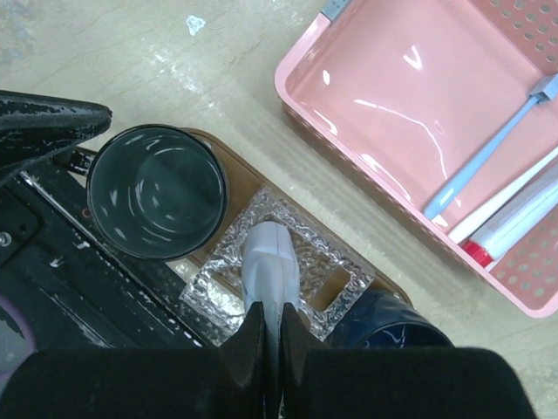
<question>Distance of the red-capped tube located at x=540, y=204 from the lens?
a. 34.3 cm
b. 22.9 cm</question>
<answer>a</answer>
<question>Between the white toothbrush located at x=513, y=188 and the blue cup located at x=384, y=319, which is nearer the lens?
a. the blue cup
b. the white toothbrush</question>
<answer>a</answer>
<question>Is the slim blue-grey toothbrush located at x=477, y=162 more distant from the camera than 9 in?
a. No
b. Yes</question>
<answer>b</answer>
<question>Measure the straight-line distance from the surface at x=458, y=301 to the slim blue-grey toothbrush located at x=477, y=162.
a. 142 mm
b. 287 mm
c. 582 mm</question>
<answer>a</answer>
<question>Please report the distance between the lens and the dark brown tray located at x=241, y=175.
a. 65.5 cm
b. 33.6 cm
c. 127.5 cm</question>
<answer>b</answer>
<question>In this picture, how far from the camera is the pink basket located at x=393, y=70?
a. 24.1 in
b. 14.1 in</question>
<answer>b</answer>
